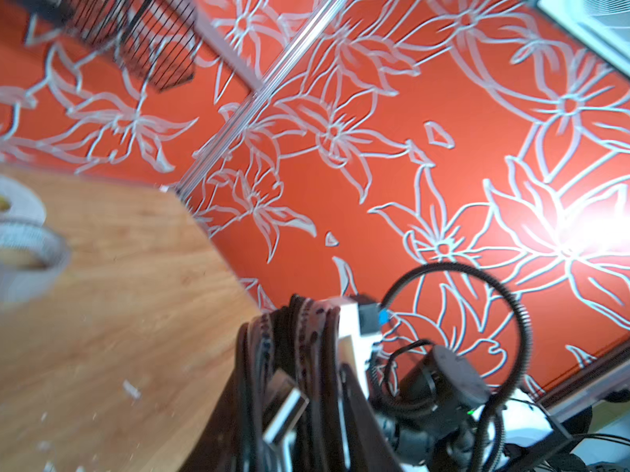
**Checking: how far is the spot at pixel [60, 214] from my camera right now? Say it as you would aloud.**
Forty-three centimetres.

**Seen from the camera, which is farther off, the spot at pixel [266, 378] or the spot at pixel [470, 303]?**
The spot at pixel [470, 303].

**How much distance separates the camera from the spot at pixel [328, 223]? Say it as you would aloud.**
Seventy-five centimetres.

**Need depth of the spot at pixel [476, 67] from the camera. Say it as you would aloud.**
Sixty-five centimetres.

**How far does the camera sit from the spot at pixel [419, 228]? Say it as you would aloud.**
Seventy centimetres.

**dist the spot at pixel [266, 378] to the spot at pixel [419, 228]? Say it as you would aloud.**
Sixty-eight centimetres.

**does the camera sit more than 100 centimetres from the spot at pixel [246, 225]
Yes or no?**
No.

